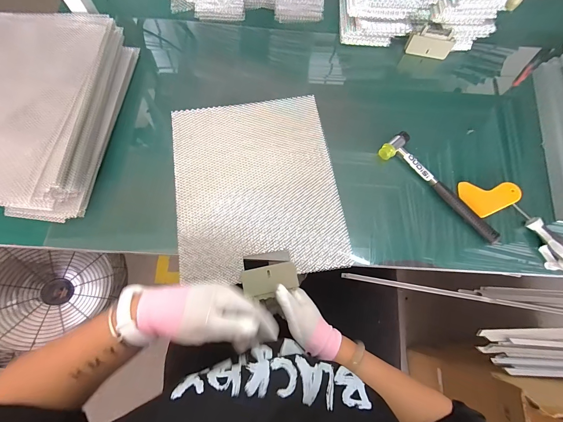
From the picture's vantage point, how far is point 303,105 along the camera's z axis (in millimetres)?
531

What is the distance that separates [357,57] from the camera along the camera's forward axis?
0.636 metres

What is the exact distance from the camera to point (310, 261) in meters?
0.446

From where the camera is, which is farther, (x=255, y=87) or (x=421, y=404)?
(x=255, y=87)

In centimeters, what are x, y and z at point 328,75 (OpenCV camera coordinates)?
(21.2, -60.7, 123.1)

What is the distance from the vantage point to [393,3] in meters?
0.516

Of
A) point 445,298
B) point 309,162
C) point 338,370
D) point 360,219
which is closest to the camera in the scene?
point 338,370

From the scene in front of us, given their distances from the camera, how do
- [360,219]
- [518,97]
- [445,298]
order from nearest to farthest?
[518,97] → [445,298] → [360,219]

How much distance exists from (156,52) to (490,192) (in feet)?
3.531

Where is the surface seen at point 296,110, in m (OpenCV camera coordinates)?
(0.029, -0.192, 0.527)

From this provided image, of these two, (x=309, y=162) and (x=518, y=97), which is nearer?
(x=309, y=162)

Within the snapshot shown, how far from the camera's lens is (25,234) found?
44.1 centimetres

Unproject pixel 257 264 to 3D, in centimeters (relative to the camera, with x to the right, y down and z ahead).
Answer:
(-3.9, 8.6, 43.9)

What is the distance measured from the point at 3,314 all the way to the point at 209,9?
0.942 m

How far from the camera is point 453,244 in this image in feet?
2.357

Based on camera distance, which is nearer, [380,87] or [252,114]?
[252,114]

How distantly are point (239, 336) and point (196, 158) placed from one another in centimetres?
31.2

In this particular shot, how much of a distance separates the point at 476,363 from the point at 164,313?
26.61 inches

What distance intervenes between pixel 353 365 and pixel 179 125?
49.1cm

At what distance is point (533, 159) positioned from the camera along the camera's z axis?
552 mm

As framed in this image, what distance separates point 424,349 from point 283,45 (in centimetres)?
111.3

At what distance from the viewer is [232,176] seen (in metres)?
0.487

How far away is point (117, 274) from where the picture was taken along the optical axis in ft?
3.208
